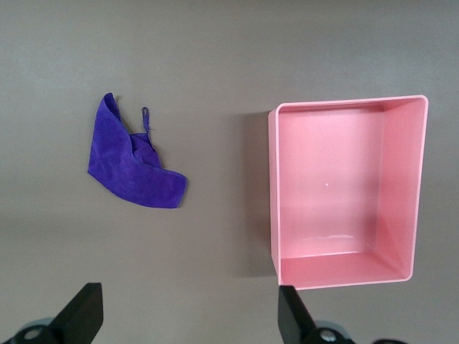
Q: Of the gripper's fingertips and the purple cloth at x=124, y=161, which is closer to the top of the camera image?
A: The purple cloth at x=124, y=161
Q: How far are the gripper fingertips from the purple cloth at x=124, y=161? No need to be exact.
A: About 17 inches
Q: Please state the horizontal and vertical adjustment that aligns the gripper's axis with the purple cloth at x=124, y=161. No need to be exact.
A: Left by 6 inches / up by 2 inches
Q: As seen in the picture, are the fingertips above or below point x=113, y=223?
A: Below
